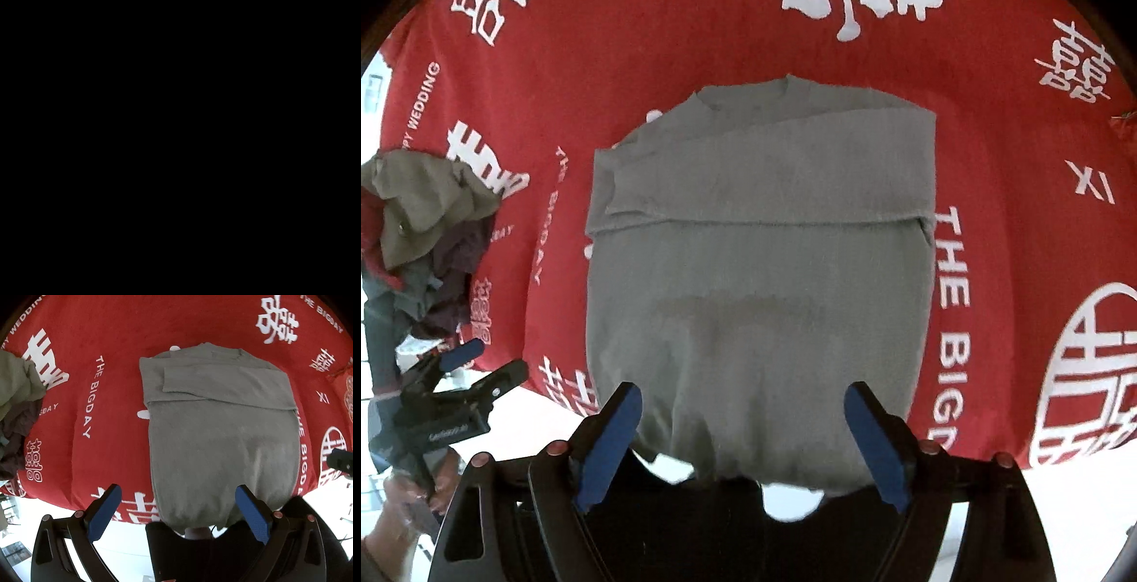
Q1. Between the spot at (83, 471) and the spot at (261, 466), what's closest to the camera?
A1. Comparing how far the spot at (83, 471) and the spot at (261, 466) are from the camera, the nearer is the spot at (261, 466).

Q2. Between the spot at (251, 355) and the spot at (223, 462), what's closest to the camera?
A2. Comparing how far the spot at (251, 355) and the spot at (223, 462) are from the camera, the nearer is the spot at (223, 462).

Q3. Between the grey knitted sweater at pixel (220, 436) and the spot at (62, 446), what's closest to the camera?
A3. Comparing how far the grey knitted sweater at pixel (220, 436) and the spot at (62, 446) are from the camera, the nearer is the grey knitted sweater at pixel (220, 436).

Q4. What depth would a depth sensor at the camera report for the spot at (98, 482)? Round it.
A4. The camera depth at the spot at (98, 482) is 0.30 metres.

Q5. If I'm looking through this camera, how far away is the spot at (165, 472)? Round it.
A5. The camera sees the spot at (165, 472) at a depth of 0.28 metres.

